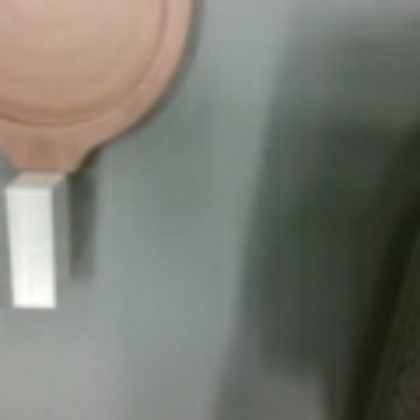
### What is the distance between the camera and the white bar at (36,204)?
About 23.9 cm.

### Guess the length of the white bar at (36,204).
About 6.3 cm.

